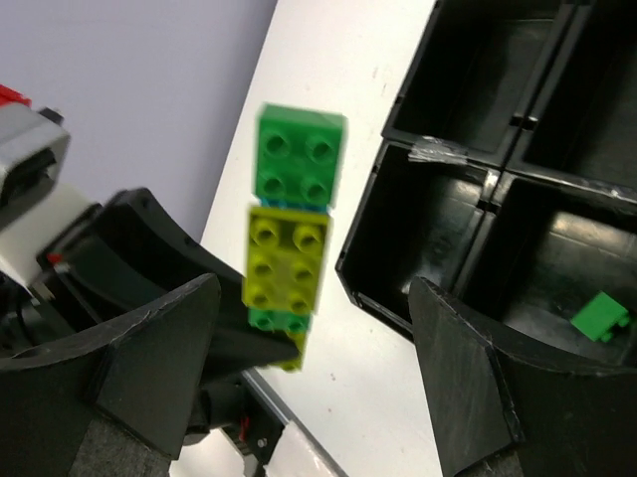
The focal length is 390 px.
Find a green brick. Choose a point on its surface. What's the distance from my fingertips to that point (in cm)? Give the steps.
Where the fingertips would meet: at (312, 285), depth ≈ 14.9 cm
Green brick: at (300, 141), depth ≈ 13.6 cm
Forward = object depth - fingertip depth = 13.6 - 14.9 = -1.3 cm
Right of the fingertips ≈ -0.4 cm
Down from the fingertips ≈ -5.2 cm
Straight-line distance = sqrt(forward^2 + right^2 + down^2) = sqrt((-1.3)^2 + (-0.4)^2 + (-5.2)^2) = 5.4 cm
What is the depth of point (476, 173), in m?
0.324
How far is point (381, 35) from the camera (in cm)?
48.6
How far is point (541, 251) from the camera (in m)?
0.333
